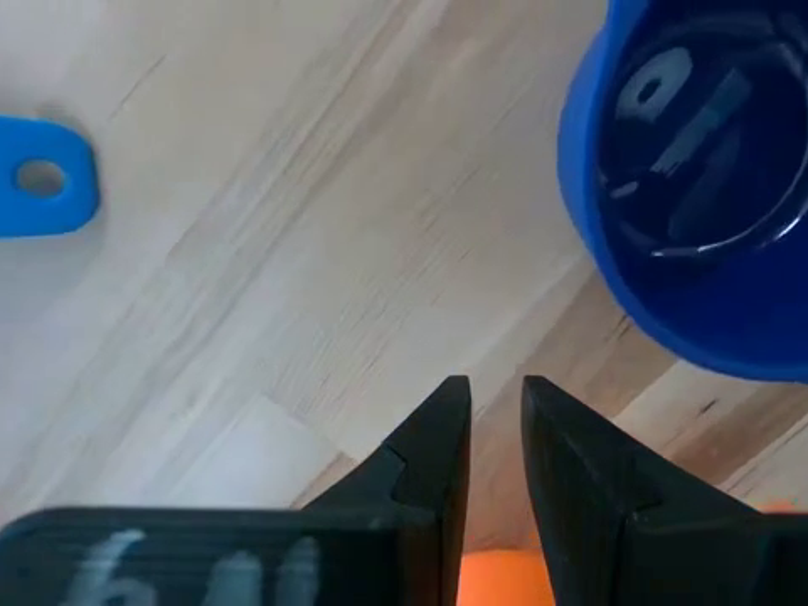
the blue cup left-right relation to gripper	right
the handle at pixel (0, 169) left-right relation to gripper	left
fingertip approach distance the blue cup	49 millimetres
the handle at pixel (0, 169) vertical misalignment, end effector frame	up by 42 millimetres
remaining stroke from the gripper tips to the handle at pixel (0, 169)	42 millimetres
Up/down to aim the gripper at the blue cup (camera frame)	up
